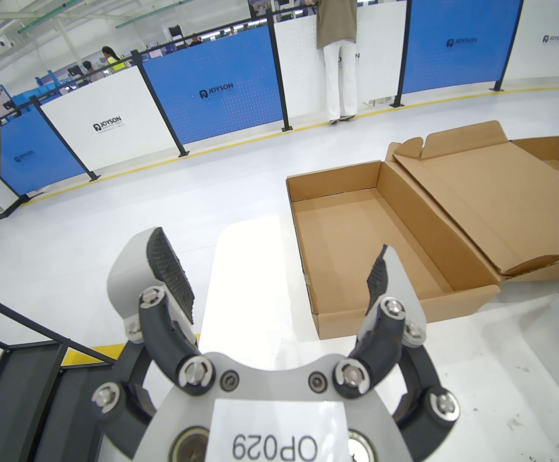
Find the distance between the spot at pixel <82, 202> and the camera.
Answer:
Somewhere near 2.34 meters.
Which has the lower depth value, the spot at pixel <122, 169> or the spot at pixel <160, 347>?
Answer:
Going with the spot at pixel <160, 347>.
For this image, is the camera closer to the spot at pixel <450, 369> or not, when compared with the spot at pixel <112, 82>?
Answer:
Yes
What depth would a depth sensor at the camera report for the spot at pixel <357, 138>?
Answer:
That's 2.17 meters.
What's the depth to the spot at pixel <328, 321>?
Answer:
0.23 meters or so.
